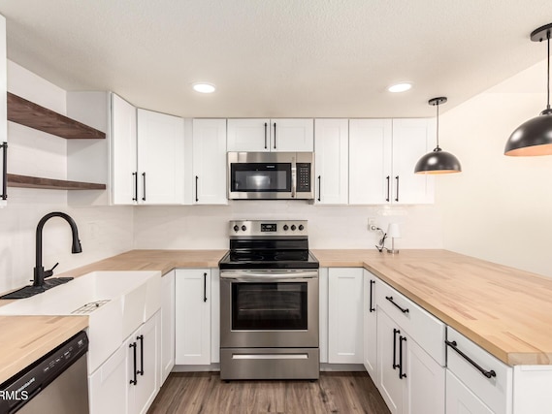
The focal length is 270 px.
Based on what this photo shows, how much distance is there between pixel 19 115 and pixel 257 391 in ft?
7.75

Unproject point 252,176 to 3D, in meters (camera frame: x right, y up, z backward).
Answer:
(-0.22, 0.28, -2.51)

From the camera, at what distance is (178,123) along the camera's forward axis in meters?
2.50

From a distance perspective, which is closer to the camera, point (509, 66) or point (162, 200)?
point (509, 66)

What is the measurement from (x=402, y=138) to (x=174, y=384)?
2930 mm

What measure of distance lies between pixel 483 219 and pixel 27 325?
312 cm

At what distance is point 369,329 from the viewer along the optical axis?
2186mm

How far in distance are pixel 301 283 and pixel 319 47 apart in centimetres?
164

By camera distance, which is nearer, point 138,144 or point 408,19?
point 408,19

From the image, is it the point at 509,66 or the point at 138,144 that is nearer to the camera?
the point at 509,66

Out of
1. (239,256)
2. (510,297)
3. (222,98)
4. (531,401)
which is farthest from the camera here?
(239,256)

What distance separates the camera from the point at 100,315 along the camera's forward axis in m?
1.22

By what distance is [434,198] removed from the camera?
2613mm

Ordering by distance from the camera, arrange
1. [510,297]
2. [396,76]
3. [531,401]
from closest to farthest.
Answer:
[531,401] → [510,297] → [396,76]

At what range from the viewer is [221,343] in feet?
7.18

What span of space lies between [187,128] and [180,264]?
1.26 meters

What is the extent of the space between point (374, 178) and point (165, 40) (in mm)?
2034

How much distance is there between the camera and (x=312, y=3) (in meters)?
1.10

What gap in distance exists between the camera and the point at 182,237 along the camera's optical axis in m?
2.82

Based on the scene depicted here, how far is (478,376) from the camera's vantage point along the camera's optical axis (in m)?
1.01

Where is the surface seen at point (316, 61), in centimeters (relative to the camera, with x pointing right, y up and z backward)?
(23, 82, -154)

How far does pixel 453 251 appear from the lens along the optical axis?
2752 mm

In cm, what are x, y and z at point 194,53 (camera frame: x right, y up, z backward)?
(-44, 82, -145)
